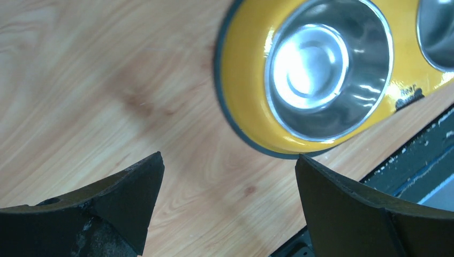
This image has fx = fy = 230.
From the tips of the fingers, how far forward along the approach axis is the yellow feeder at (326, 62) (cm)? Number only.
13.8
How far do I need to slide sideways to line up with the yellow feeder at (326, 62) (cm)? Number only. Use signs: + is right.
+10.6
